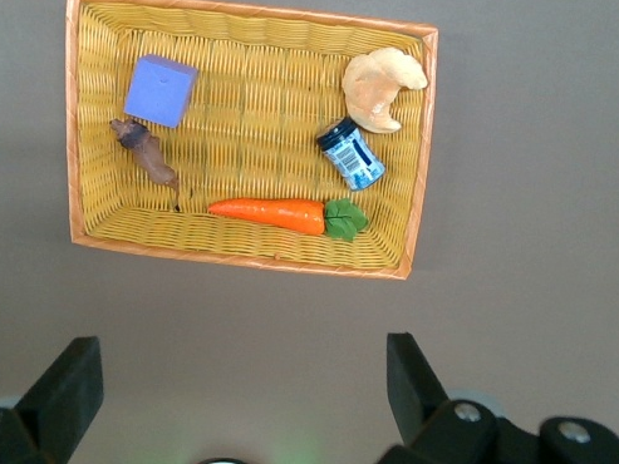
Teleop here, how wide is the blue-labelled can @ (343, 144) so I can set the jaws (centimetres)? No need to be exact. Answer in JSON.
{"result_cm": 4}
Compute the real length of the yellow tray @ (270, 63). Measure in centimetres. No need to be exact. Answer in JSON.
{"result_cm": 39}
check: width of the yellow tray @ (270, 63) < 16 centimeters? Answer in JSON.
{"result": false}
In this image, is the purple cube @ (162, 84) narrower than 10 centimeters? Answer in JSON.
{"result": true}
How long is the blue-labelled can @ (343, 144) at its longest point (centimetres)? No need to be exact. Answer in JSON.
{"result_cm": 8}
